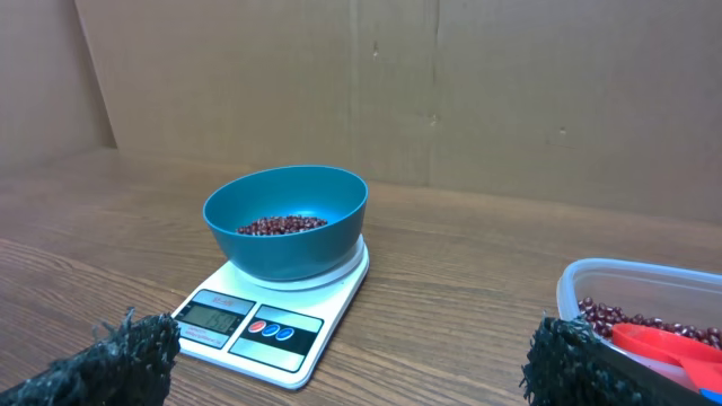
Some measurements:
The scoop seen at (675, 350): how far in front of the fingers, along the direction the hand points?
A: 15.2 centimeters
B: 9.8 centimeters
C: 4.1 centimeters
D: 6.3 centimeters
B
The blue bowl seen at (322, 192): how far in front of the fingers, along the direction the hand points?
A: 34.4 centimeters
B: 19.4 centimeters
A
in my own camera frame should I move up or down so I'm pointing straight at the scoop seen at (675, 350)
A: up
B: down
B
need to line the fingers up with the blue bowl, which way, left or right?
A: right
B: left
B
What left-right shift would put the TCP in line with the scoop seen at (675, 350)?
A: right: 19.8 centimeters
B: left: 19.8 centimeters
A
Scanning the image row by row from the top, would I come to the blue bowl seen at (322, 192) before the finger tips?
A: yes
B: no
A
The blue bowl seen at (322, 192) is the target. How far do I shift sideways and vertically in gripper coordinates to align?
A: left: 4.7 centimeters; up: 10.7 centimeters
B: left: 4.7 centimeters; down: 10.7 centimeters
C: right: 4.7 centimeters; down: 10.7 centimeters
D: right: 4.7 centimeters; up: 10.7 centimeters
B
